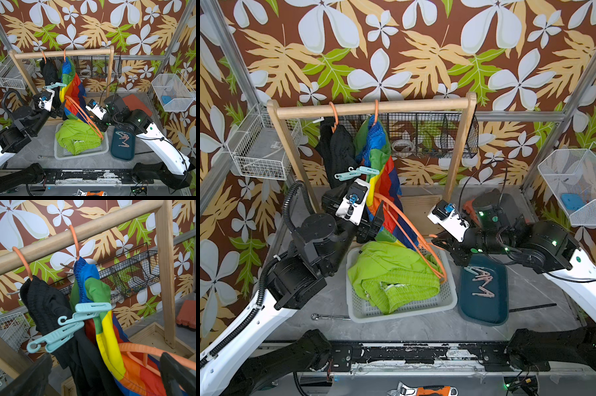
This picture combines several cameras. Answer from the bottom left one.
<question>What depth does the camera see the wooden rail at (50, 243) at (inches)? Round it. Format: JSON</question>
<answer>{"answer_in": 9}</answer>
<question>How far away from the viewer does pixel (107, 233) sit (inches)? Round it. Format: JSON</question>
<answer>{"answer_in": 20}</answer>
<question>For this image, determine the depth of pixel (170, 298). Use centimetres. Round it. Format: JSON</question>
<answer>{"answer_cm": 38}</answer>
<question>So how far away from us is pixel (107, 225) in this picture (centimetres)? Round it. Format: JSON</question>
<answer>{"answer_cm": 25}</answer>
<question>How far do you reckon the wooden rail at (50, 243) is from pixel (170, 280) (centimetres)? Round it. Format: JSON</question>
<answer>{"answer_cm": 36}</answer>
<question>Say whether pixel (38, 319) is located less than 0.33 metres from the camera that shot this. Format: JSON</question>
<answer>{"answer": true}</answer>
